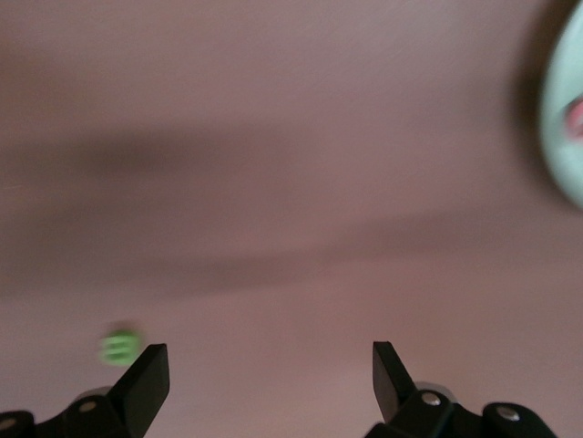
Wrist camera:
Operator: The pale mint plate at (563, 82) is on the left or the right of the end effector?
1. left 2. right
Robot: 2.
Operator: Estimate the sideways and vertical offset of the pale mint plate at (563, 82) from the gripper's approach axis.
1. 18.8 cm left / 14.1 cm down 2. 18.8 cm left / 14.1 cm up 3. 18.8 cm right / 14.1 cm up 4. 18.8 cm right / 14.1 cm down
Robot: 3.
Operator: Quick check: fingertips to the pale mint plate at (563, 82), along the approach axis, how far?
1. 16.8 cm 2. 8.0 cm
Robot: 2.
